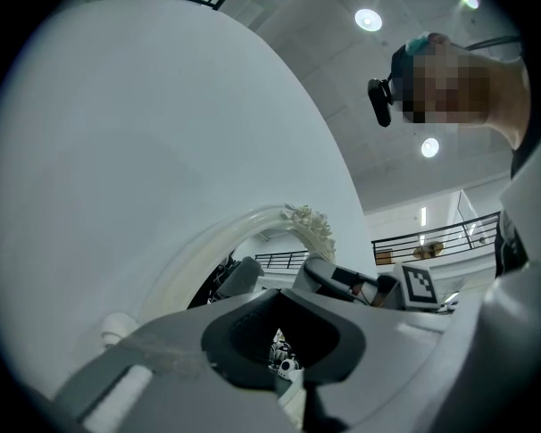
Question: Estimate depth: the spot at pixel [314, 231].
Answer: 0.39 m.

Question: Any idea how far the spot at pixel [303, 215] is from the spot at pixel [238, 221]?
Answer: 0.19 m.

Question: Let me know the depth of the spot at pixel [220, 239].
Answer: 0.20 m.

Question: How far off is the spot at pixel [236, 220] from whoever took this picture?
Answer: 0.23 m.

Question: How far is the spot at pixel [200, 281] from me, looking through this camera?
Answer: 0.17 m.

Question: From the camera's viewpoint, is the spot at pixel [238, 221] closer in than the spot at pixel [303, 215]?
Answer: Yes.

Question: Need depth of the spot at pixel [168, 228] from the camera.
Answer: 0.19 m.

Question: How far are the spot at pixel [314, 231] and the spot at pixel [168, 228] from each other?
Answer: 0.36 m.

